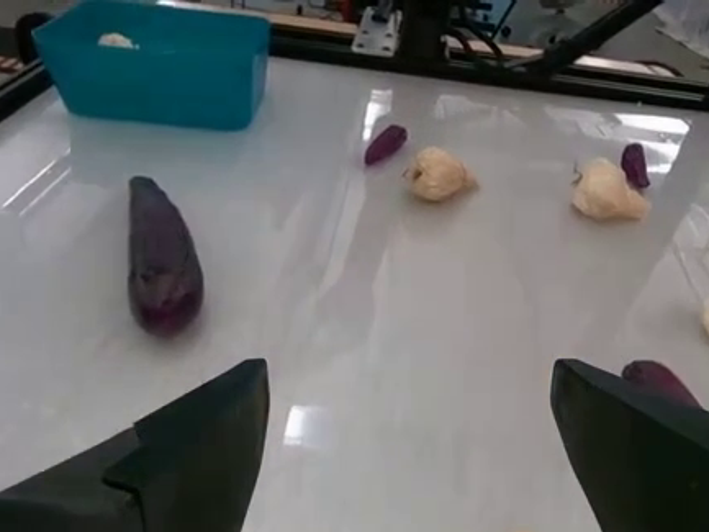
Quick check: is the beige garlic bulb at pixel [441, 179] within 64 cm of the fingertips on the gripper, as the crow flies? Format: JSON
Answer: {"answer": true}
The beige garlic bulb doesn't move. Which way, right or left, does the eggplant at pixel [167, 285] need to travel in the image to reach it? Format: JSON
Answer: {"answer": "right"}
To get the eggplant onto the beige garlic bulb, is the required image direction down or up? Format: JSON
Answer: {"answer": "up"}
